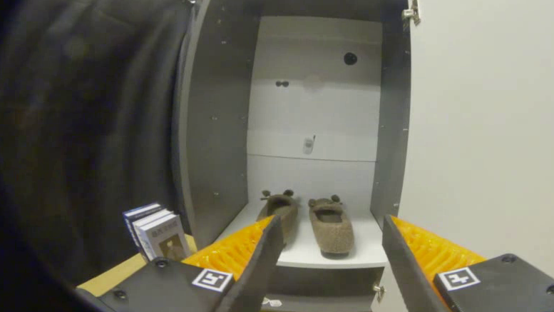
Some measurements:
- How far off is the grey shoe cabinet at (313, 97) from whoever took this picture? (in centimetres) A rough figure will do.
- 59 cm
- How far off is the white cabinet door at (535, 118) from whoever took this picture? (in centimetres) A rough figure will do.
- 8 cm
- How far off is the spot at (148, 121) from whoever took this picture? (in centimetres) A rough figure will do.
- 93 cm
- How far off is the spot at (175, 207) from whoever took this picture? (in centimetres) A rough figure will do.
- 108 cm
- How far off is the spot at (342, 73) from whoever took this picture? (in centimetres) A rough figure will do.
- 57 cm
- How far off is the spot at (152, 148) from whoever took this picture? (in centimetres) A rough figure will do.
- 96 cm
